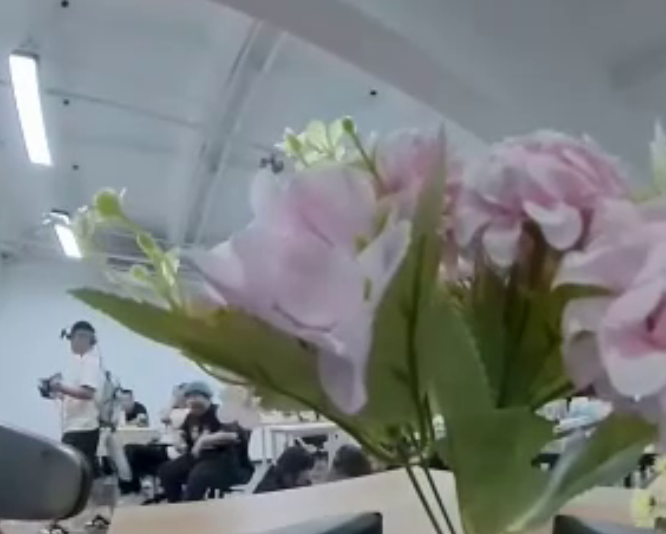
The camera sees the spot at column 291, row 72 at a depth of 2.86 m.
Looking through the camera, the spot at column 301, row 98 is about 3.15 m away.
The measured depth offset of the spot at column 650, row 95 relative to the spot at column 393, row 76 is 0.98 m.
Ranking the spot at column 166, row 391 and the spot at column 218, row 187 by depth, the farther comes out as the spot at column 166, row 391.
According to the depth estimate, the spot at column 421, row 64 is 1.25 m from the camera.
